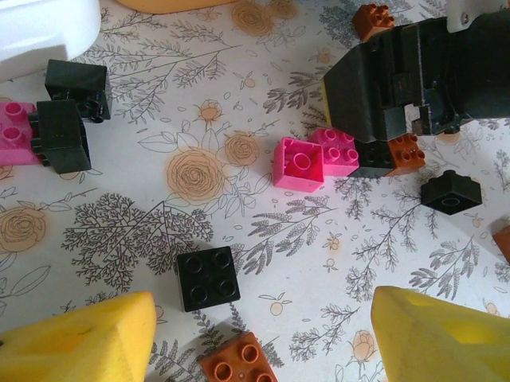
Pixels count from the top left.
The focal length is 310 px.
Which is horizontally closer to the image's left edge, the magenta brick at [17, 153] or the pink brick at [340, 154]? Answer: the magenta brick
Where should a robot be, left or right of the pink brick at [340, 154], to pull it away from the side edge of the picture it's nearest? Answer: left
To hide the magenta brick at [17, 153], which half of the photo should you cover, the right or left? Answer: left
